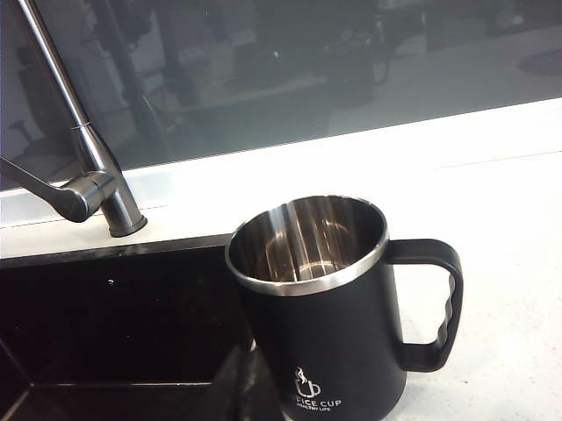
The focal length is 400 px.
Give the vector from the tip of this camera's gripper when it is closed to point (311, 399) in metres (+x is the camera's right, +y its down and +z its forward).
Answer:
(0.022, 0.059, 0.107)

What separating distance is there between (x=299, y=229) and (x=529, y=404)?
0.154 m

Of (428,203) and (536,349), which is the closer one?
(536,349)

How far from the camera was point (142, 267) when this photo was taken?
1.441 ft

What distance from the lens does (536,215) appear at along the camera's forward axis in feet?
1.170

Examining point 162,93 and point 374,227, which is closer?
point 374,227

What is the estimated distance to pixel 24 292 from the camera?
18.87 inches

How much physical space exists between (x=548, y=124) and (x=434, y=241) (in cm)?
34.4

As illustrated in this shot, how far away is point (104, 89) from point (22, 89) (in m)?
0.111

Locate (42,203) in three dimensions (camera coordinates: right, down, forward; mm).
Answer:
(-352, -8, 581)

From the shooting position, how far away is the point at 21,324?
50.1cm

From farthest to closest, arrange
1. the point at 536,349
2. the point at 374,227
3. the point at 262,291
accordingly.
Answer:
the point at 536,349
the point at 374,227
the point at 262,291

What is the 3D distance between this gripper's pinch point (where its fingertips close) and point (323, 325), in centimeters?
8.8

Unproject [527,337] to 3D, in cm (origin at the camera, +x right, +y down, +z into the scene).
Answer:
(14.9, 7.9, 24.7)

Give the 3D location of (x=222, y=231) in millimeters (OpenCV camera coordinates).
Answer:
(-73, 26, 456)

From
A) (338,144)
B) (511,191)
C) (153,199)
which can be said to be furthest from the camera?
(153,199)

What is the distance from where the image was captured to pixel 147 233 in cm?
49.6

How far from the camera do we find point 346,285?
171 mm

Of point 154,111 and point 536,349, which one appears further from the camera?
point 154,111

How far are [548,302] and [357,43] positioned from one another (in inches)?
12.48

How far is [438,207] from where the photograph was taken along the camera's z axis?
15.84 inches

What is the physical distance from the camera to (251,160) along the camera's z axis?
1.677ft

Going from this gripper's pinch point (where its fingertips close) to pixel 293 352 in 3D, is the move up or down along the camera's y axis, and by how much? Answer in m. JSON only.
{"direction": "down", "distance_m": 0.030}

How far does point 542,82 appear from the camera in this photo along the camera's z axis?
0.436m

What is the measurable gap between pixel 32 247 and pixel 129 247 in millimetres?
168

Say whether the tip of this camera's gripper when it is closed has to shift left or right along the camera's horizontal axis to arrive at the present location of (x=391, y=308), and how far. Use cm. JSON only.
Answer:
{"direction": "right", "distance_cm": 6.1}

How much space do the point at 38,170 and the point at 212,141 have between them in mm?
268
